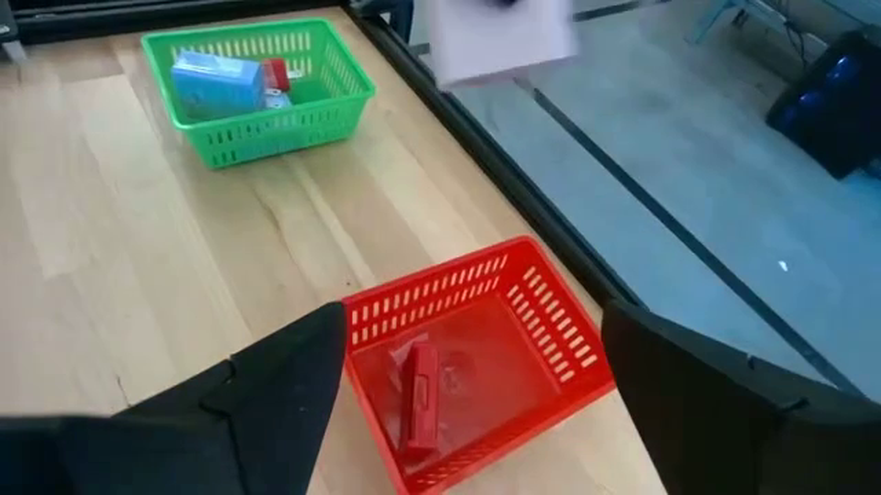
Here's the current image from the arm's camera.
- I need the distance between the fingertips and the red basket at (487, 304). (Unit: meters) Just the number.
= 0.231
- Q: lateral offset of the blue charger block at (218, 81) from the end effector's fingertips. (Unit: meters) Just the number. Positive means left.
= 0.167
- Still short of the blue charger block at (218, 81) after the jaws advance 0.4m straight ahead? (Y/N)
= N.
